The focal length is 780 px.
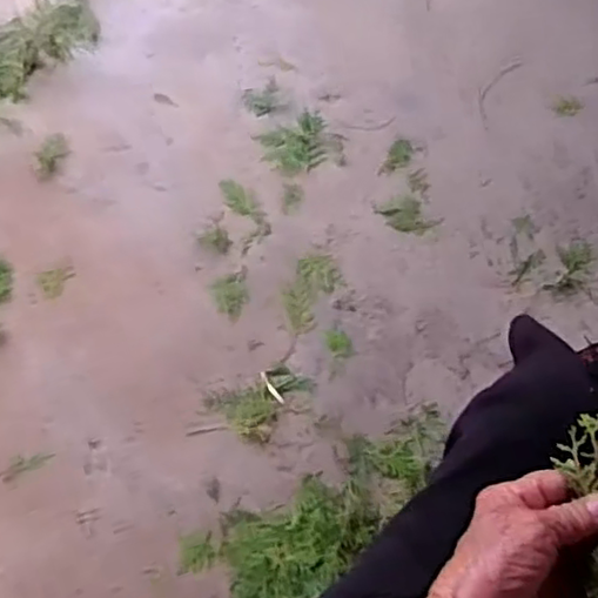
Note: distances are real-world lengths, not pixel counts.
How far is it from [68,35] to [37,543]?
702 millimetres

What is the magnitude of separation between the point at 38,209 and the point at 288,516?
1.711ft

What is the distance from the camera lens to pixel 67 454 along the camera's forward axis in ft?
3.08

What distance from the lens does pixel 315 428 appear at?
3.057 ft

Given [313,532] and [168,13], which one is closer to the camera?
[313,532]

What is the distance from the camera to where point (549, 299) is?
0.97 m

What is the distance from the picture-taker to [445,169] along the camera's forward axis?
106.5 cm

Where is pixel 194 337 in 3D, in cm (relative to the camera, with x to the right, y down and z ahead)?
(-12.9, 4.8, 97.8)

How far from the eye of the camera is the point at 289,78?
1128 millimetres

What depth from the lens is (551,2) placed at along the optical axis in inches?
46.04

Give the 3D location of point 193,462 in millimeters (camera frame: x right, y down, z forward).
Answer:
(-123, 191, 922)

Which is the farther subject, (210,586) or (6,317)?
(6,317)

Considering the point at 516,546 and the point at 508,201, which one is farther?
the point at 508,201

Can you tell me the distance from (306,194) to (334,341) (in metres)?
0.21

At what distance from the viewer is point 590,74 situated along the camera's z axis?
1090 mm

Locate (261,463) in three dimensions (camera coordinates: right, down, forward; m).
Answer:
(-0.044, 0.192, 0.917)

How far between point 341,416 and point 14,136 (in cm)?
59.1

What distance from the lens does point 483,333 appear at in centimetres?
96.2

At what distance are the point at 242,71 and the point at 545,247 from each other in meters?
0.49

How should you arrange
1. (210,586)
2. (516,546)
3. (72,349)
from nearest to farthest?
(516,546) < (210,586) < (72,349)

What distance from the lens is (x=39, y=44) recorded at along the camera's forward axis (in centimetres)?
114.4

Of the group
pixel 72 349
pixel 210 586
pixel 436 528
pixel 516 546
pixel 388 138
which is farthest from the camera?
pixel 388 138

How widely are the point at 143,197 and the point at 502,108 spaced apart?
0.51m
